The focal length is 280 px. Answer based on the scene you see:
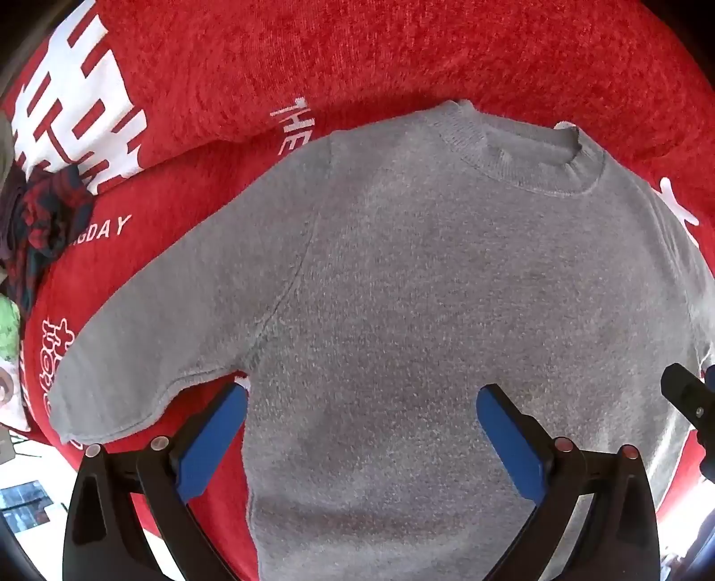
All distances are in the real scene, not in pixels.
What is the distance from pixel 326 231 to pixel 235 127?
13.9cm

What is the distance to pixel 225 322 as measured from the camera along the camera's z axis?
0.540 feet

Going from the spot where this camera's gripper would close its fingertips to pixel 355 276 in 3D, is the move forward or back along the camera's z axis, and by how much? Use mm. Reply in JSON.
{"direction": "forward", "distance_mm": 30}

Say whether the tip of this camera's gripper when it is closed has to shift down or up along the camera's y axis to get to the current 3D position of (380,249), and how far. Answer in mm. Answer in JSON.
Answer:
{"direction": "up", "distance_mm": 66}

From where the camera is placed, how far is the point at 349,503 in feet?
0.432

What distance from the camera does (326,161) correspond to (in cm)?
18.3

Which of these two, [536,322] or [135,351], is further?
[135,351]

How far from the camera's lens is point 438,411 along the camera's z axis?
0.452 ft

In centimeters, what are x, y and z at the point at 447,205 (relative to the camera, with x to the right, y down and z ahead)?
(5.8, -6.3, 16.5)

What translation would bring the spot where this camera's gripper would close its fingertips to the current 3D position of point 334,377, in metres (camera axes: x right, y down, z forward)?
(-0.013, 0.008, 0.020)

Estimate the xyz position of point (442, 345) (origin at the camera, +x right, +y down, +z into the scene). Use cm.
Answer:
(4.6, 2.4, 14.6)

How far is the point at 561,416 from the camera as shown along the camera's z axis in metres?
0.124

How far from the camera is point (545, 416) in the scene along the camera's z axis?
126mm

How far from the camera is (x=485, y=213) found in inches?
6.38

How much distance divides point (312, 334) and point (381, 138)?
0.479ft

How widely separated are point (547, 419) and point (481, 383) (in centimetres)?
5.3

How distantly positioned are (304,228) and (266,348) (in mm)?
81

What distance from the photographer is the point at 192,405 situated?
18.4cm

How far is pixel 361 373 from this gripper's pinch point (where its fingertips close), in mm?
19

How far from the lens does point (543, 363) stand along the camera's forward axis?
135mm

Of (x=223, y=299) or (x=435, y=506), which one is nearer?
(x=435, y=506)

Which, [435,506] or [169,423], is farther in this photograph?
[169,423]

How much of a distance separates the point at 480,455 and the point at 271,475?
12.8 centimetres

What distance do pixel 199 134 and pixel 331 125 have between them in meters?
0.121

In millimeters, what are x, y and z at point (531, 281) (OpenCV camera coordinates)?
(108, -13, 148)
